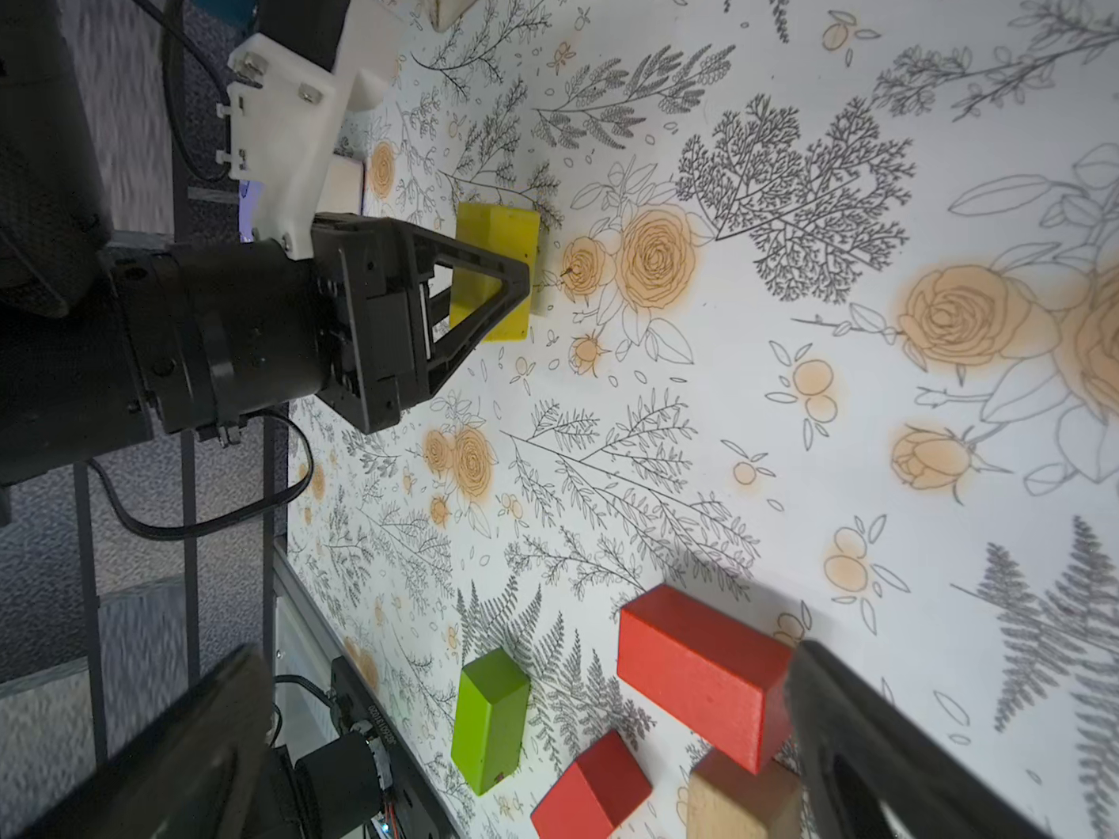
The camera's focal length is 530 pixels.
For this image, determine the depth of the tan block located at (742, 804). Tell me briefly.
Somewhere near 0.182 metres.
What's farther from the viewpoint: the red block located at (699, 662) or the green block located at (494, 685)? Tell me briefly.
The farther one is the green block.
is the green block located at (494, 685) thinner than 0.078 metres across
yes
